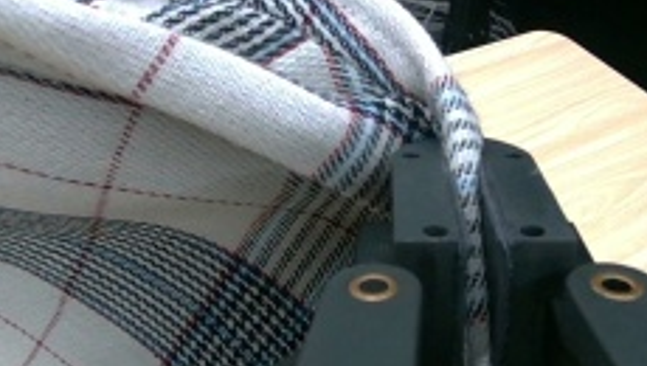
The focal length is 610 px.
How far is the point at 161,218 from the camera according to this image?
0.13m

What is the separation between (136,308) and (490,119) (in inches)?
13.39

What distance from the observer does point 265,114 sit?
98 millimetres

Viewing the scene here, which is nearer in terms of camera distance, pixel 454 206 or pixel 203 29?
pixel 454 206

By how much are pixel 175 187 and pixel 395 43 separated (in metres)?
0.05

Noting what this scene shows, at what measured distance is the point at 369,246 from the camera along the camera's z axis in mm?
85

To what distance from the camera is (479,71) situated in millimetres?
477

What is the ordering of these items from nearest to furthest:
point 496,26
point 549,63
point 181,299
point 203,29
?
1. point 203,29
2. point 181,299
3. point 549,63
4. point 496,26

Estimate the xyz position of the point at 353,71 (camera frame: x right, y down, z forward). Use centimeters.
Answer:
(0.5, -1.9, 10.5)

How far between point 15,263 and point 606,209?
330 mm

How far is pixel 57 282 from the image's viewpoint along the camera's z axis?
0.15 meters

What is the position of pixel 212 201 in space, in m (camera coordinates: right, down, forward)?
(-0.021, 0.003, 0.124)

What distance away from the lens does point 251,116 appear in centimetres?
9.8

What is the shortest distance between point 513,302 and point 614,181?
0.36 m

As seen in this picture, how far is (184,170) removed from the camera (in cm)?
11.9

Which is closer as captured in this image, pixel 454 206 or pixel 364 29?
pixel 454 206

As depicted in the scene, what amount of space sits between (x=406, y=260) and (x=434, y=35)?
1.69 meters

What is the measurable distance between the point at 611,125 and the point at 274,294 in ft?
1.23

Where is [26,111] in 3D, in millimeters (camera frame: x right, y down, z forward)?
(-51, -13, 113)

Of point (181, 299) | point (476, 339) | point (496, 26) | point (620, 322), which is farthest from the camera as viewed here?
point (496, 26)

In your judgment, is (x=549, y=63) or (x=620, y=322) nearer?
(x=620, y=322)

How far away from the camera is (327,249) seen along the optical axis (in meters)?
0.13

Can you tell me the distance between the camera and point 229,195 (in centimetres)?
12.2
